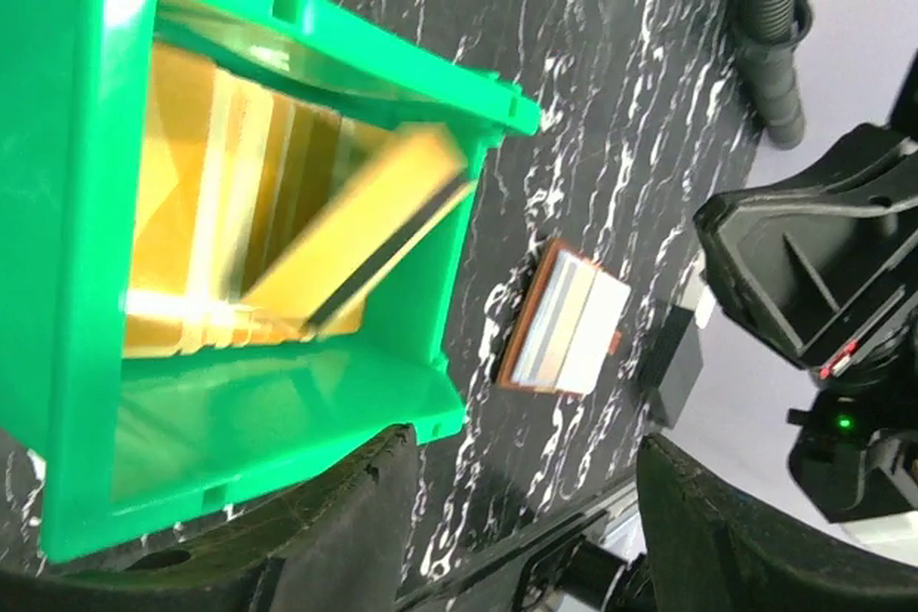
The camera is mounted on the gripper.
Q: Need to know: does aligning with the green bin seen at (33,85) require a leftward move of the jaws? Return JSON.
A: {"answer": true}
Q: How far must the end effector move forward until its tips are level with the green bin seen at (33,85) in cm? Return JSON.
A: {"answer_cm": 4.0}
